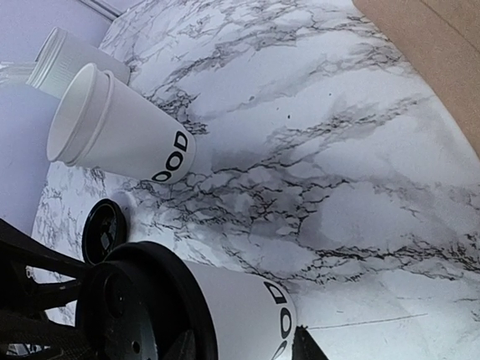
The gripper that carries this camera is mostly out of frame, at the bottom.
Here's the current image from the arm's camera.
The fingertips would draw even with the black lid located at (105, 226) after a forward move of 23.9 cm.
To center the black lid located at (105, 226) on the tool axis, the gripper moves 17.8 cm left and 9.9 cm down.
